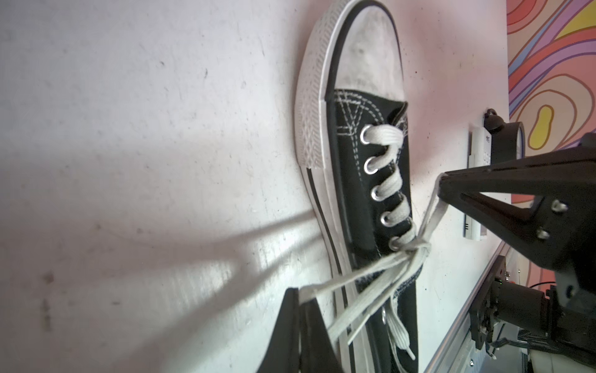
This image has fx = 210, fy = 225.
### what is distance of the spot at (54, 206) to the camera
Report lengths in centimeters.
6.6

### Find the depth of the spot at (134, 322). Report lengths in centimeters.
8.0

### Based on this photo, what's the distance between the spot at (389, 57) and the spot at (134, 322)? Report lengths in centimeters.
16.8

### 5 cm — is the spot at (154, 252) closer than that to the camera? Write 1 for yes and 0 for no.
0

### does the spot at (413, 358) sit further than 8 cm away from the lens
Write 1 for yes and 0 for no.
1

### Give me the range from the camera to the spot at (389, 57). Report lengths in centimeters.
11.8

